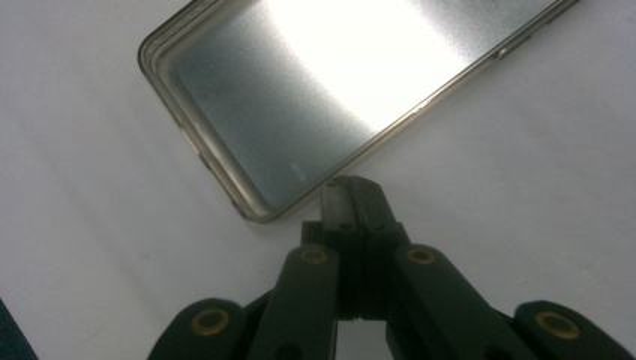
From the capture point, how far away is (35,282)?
127 mm

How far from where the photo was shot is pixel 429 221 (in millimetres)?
110

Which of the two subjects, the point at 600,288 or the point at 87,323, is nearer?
the point at 600,288

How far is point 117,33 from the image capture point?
0.126 metres

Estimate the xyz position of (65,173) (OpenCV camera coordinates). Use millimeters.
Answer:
(-99, -3, 127)

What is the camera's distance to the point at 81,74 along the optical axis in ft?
0.418

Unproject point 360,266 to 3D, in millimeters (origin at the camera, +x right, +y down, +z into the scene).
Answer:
(10, 19, 73)

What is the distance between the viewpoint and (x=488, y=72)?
0.110 m

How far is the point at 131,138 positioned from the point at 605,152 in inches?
6.49

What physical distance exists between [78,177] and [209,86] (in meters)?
0.063

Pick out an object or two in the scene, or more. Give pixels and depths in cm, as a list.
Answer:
- grey phone case (315, 105): 11.6 cm

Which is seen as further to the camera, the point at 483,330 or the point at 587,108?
the point at 587,108

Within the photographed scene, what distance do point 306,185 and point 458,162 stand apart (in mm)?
52

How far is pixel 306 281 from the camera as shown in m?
0.061

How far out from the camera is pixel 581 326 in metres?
0.051

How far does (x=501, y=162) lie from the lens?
0.353 ft

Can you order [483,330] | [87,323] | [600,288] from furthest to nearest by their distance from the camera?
[87,323], [600,288], [483,330]

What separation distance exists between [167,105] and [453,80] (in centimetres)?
10.4
